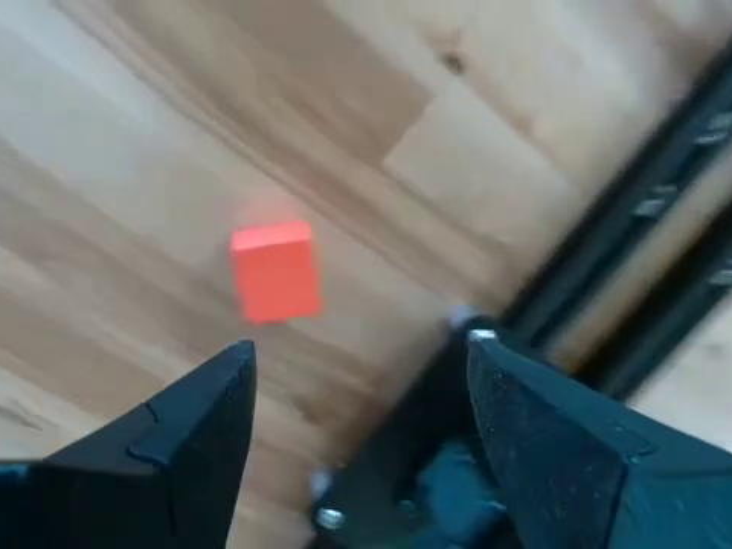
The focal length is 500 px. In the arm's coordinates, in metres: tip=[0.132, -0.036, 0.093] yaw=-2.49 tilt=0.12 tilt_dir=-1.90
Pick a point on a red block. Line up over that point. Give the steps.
Red block: pixel (278, 273)
Going straight down, the gripper lands at: (321, 246)
Gap right in the image ≈ -0.019 m
Gap up in the image ≈ -0.002 m
Image right, in the arm's axes = (cos(yaw), sin(yaw)) = (cos(-2.49), sin(-2.49)) = (-0.795, -0.606)
Image up, in the arm's axes = (-sin(yaw), cos(yaw)) = (0.606, -0.795)
Move = gap right * image right + gap up * image up = -0.019 * (-0.795, -0.606) + (-0.002) * (0.606, -0.795) = (0.014, 0.013) m
Target = tip + move = (0.132, -0.036) + (0.014, 0.013) = (0.146, -0.023) m
Length of the move = sqrt(0.014^2 + 0.013^2) = 0.019 m
Lined up before moving (within 0.02 m)? 0.019 < 0.02, so yes
